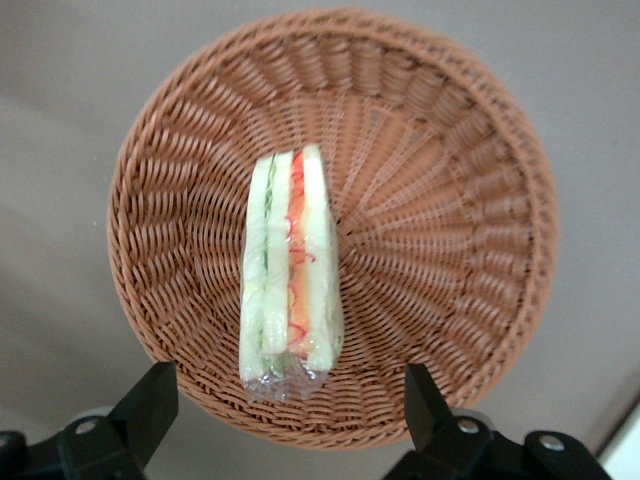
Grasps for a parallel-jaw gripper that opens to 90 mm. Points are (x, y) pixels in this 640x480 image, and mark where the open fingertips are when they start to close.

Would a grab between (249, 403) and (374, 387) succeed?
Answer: No

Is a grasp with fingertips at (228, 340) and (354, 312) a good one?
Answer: Yes

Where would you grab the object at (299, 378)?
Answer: [[232, 305], [349, 280]]

